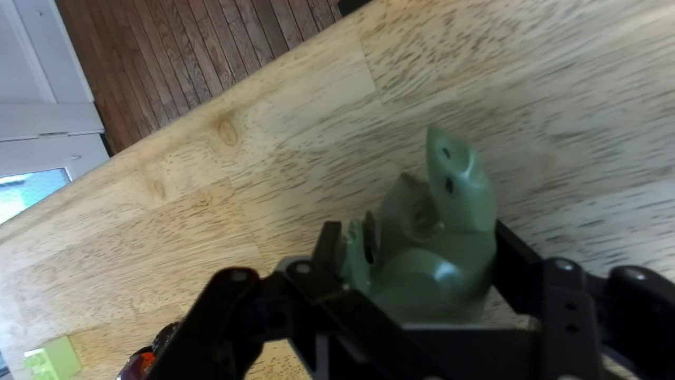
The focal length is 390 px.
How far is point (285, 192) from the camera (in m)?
0.207
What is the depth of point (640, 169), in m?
0.141
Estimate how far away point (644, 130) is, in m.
0.138
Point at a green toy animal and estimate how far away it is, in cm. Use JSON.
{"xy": [463, 247], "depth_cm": 13.3}
